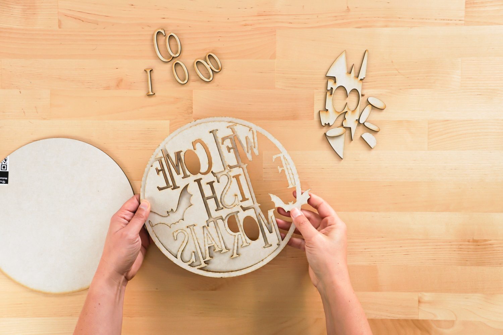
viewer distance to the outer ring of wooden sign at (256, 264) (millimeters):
579
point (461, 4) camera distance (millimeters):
612
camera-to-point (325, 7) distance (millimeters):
609
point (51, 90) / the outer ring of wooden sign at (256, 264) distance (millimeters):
444
